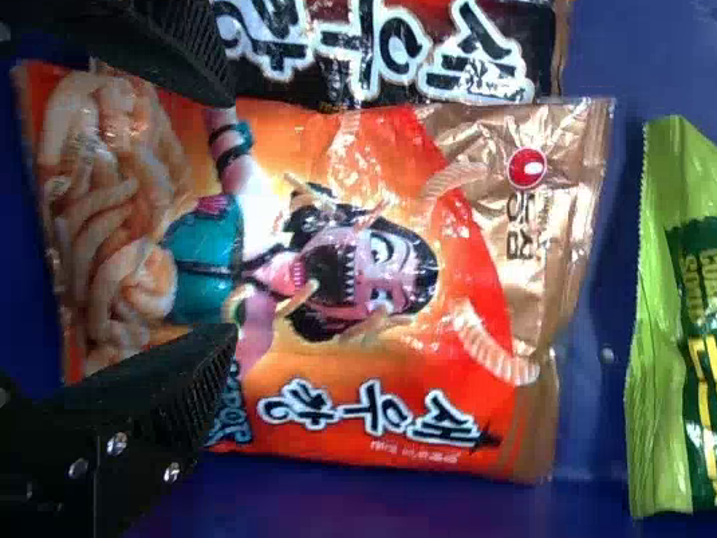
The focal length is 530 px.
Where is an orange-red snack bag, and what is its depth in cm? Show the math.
Location: (394, 252)
Edge pixels: (53, 257), (577, 291)
Size in the image = sqrt((577 - 53)**2 + (291 - 257)**2) = 525 px
Physical size ~ 20.6 cm
Depth = focal length * physical size / size in the image = 530 * 20.6 / 525 = 20.8 cm
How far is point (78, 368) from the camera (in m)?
0.215
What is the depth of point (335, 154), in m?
0.191
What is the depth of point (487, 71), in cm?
21.2
